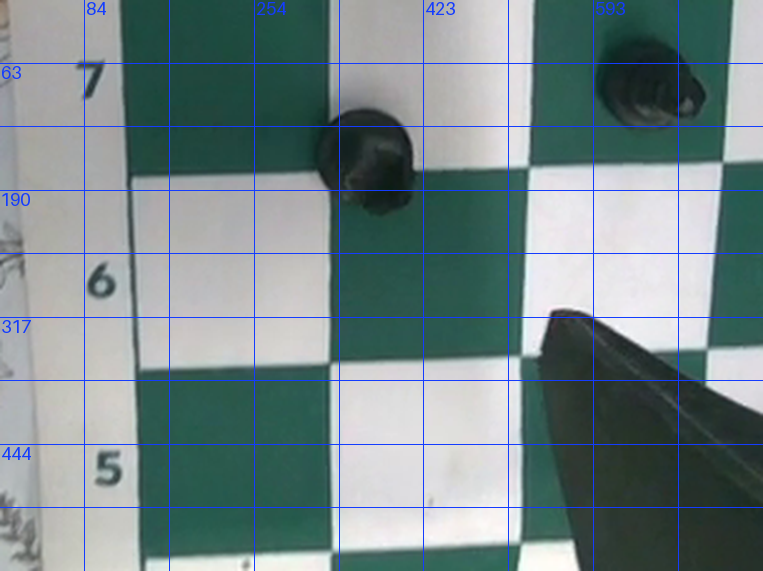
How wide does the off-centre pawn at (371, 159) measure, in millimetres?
Just about 17 millimeters.

